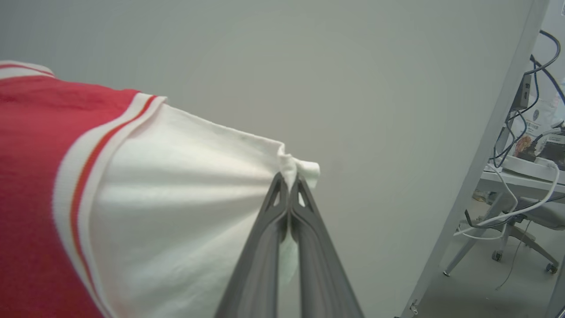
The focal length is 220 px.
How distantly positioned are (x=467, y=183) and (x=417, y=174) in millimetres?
102

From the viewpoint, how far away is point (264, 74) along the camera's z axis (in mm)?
387

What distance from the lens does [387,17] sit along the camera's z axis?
346mm

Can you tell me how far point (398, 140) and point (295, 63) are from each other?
0.774 ft

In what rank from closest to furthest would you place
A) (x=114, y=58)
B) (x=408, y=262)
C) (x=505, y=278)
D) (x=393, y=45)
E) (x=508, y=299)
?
(x=393, y=45) < (x=114, y=58) < (x=408, y=262) < (x=508, y=299) < (x=505, y=278)

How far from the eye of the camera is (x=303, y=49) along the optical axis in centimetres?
37.1

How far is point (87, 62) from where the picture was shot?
0.404 metres

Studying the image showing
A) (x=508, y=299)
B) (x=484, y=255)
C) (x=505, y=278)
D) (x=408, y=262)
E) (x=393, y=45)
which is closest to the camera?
(x=393, y=45)

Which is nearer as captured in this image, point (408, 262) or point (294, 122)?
point (294, 122)

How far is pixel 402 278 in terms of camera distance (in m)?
0.483

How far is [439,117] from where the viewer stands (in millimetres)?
382

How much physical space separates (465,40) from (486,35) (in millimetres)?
36

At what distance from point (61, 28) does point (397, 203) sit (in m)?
0.745

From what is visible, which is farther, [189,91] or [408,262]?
[408,262]

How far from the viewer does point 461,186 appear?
416 millimetres

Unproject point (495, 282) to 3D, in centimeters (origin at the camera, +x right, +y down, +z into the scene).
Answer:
(138.8, 80.7, 133.7)

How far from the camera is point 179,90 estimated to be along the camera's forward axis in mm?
407

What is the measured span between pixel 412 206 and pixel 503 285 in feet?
5.370

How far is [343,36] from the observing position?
0.360 m

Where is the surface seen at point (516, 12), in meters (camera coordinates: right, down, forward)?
(0.385, -0.243, 0.327)

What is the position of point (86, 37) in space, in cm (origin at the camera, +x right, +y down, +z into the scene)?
(-37.4, -23.2, 39.2)

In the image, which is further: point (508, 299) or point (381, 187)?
point (508, 299)

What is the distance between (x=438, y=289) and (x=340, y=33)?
5.019ft
